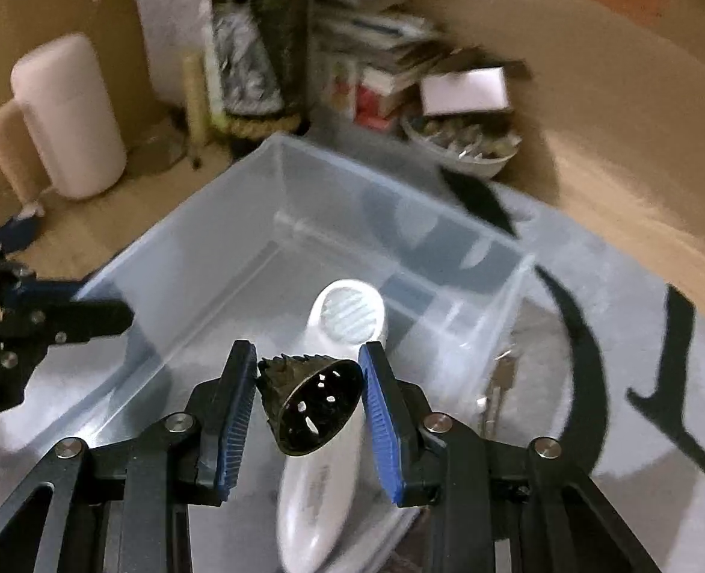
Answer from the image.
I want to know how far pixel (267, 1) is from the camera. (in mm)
Pixel (267, 1) sits about 183mm away.
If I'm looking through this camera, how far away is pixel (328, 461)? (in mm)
It's roughly 146mm from the lens.
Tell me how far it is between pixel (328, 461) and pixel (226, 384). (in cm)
Estimated: 7.8cm.
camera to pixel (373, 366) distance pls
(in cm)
10.6cm.
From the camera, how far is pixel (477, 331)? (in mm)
I'd say 209mm.
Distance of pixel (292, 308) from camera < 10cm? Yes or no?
No
